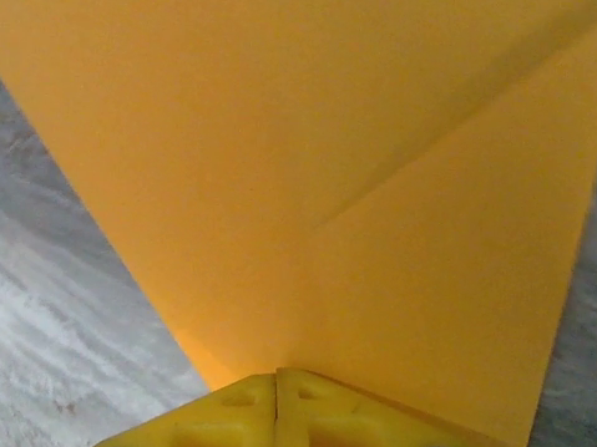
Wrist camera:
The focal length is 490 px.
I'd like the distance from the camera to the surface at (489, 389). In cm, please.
Looks like 7.8 centimeters.
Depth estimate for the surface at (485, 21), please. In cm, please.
Its depth is about 6.5 centimeters.
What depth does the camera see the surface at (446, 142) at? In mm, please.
It's roughly 72 millimeters from the lens.
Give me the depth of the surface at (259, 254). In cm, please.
Roughly 9.4 centimeters.
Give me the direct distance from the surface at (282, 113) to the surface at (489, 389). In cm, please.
I get 5.6 centimeters.
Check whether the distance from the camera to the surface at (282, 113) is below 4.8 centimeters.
no
